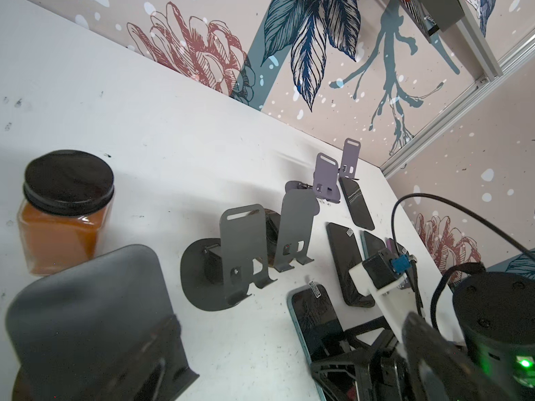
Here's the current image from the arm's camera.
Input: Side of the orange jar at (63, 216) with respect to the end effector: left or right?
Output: left
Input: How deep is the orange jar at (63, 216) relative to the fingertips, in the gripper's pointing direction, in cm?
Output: approximately 6.2 cm
